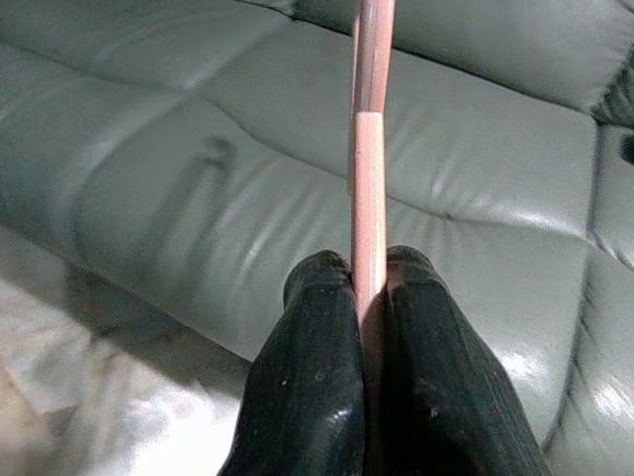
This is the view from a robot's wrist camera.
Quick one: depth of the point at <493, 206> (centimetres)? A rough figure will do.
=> 54
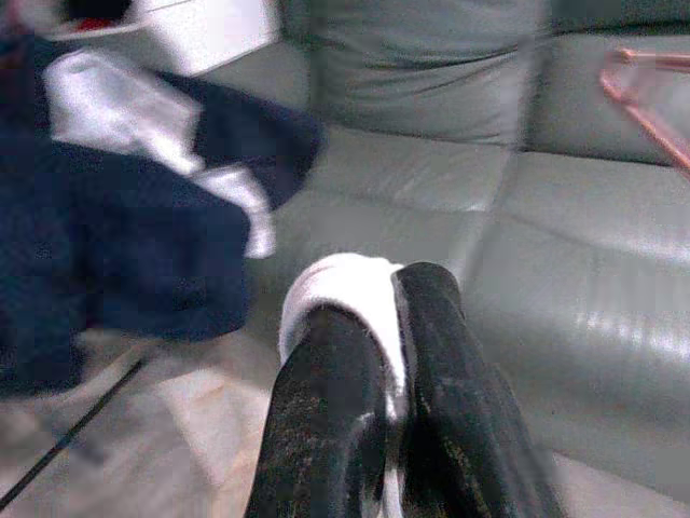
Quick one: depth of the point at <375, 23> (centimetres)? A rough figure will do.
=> 91
